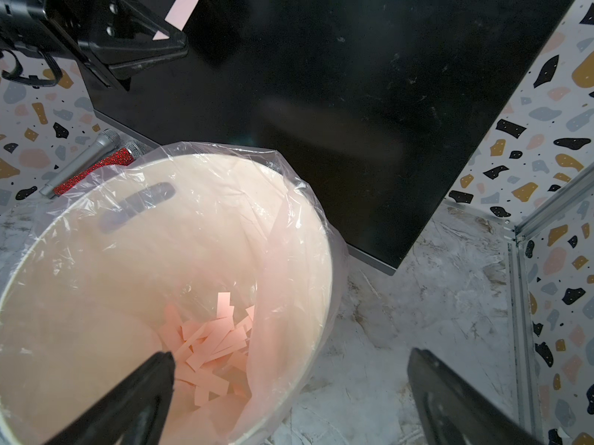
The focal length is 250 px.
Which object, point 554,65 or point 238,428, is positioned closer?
point 238,428

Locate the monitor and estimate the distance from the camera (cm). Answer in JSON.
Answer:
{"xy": [327, 97], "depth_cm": 24.8}

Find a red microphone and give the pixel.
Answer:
(97, 169)

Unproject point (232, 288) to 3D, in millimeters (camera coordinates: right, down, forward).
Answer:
(-105, 99, 401)

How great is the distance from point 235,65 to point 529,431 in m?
0.67

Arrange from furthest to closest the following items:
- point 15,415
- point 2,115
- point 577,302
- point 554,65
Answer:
point 2,115 > point 577,302 > point 554,65 > point 15,415

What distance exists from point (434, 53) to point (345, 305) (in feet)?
1.36

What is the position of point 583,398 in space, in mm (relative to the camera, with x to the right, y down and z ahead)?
(457, 262, 405)

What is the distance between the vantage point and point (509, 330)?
49.2 centimetres

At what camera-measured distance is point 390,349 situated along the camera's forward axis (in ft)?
1.51

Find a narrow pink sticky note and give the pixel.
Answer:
[180, 8]

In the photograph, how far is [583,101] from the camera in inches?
17.85

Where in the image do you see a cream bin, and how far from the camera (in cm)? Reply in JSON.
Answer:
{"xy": [58, 230], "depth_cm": 22.4}

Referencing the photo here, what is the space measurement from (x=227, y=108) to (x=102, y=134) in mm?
607

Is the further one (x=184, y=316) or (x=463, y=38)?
(x=184, y=316)

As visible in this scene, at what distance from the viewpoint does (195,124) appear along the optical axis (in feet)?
1.19

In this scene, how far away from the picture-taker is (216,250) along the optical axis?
0.36 meters

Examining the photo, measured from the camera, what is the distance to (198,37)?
282mm

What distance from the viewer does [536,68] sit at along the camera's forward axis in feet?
1.48

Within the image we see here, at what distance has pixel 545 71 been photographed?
17.67 inches

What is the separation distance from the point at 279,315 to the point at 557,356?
58.3 cm
